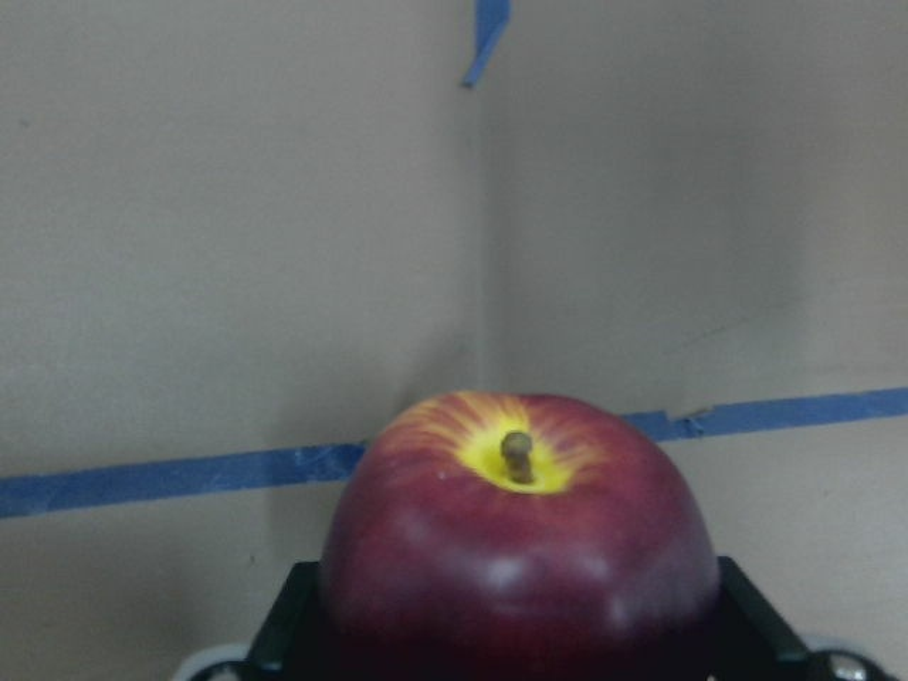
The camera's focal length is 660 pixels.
jaw tip to the apple at (515, 538) distance = 36 millimetres.
